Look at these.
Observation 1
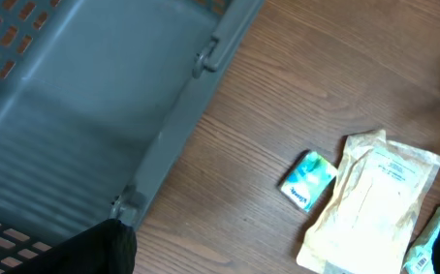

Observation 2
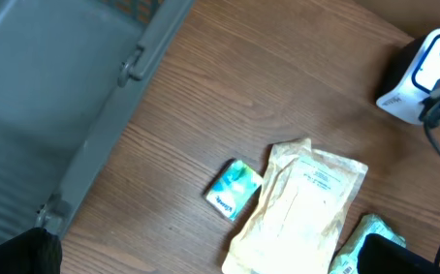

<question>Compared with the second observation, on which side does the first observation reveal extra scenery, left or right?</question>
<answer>Left.</answer>
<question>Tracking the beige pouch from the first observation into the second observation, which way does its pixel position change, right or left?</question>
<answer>Left.</answer>
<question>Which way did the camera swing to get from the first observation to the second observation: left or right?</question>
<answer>Right.</answer>
